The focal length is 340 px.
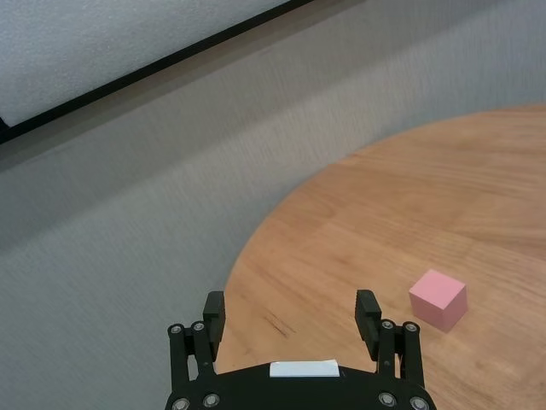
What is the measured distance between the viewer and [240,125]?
1.602 feet

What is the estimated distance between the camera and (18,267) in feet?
1.48

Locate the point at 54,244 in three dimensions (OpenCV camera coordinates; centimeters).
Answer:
(-29.6, 5.0, 45.7)

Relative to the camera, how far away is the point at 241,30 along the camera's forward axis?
419 mm

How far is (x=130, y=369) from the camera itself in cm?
57.4

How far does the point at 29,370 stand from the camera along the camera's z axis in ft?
1.67

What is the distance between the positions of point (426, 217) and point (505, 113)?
0.26 meters

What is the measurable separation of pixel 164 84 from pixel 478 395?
450 mm

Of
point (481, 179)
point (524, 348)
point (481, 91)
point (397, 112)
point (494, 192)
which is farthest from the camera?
point (481, 91)

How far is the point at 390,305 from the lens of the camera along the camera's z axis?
0.983 ft

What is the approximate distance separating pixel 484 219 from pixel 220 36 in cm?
36.6

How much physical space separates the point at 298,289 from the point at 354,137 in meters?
0.31

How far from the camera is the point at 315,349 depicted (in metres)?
0.29

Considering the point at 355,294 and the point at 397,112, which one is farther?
the point at 397,112

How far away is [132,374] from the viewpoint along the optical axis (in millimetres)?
579

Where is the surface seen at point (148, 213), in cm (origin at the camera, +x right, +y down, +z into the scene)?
(-17.7, 0.8, 48.9)

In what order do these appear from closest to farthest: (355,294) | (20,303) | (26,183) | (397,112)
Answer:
1. (355,294)
2. (26,183)
3. (20,303)
4. (397,112)

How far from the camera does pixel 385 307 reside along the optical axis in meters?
0.30

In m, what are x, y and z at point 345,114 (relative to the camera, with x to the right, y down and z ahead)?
(0.125, -0.153, 0.542)

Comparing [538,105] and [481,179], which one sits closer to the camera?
[481,179]

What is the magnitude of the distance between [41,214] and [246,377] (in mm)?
447

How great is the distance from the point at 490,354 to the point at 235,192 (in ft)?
1.25

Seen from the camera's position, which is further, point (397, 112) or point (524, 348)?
point (397, 112)
